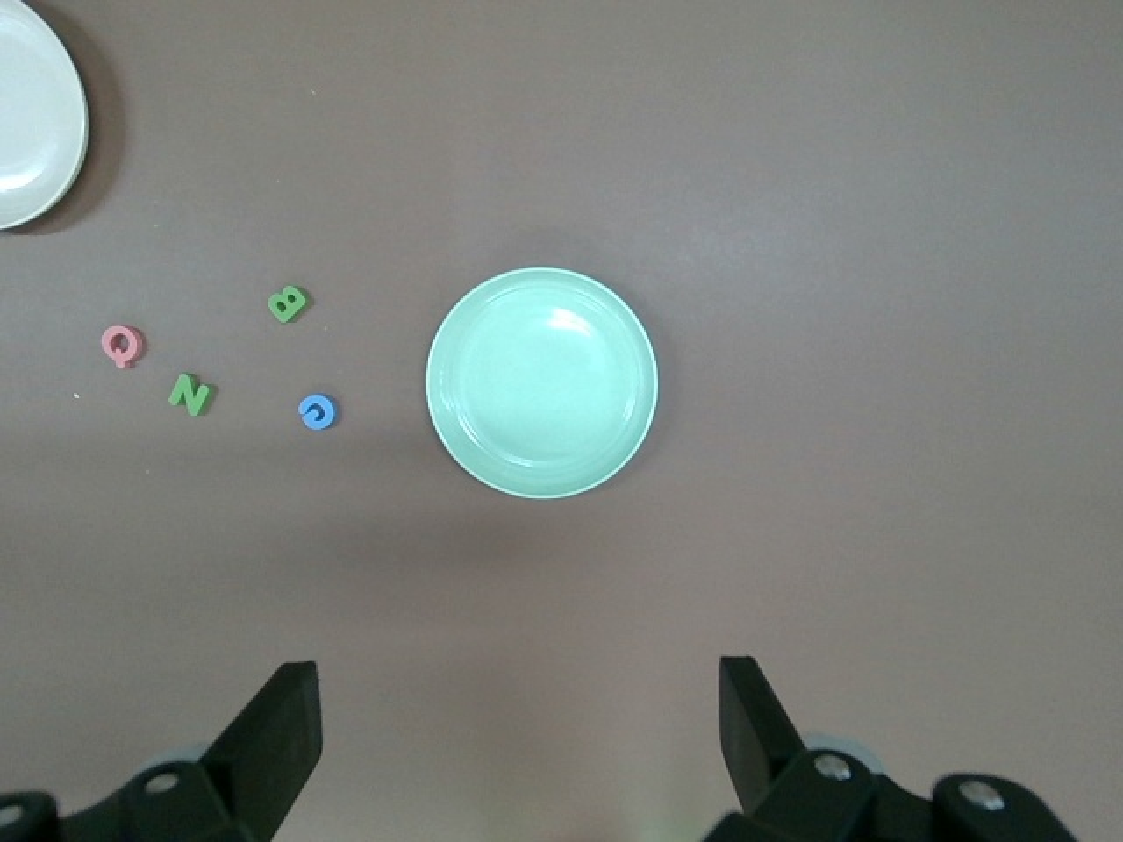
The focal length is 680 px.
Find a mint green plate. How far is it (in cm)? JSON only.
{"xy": [544, 376], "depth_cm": 60.2}
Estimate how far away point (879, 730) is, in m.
0.64
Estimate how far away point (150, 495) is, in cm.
63.7
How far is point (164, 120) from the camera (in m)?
0.59
